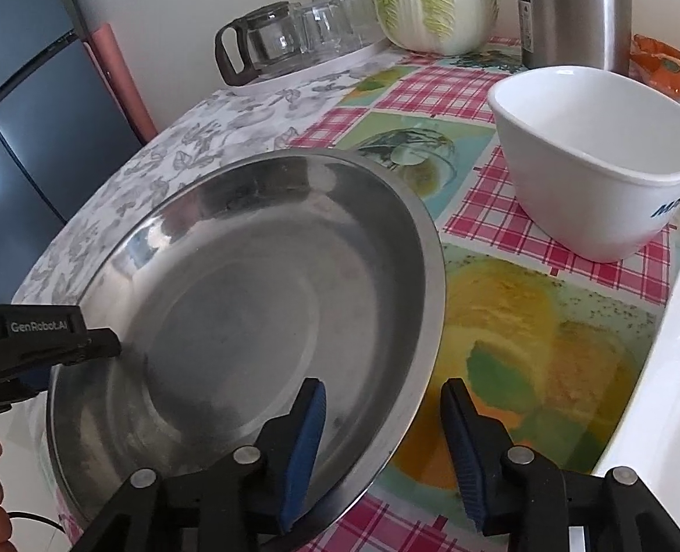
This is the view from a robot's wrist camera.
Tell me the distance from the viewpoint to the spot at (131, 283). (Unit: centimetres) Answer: 21.9
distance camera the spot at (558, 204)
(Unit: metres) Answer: 0.129
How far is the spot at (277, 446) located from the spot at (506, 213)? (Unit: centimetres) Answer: 16.0
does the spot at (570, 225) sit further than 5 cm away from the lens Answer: yep
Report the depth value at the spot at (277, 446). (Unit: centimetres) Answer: 8.2
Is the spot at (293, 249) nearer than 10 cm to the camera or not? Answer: nope
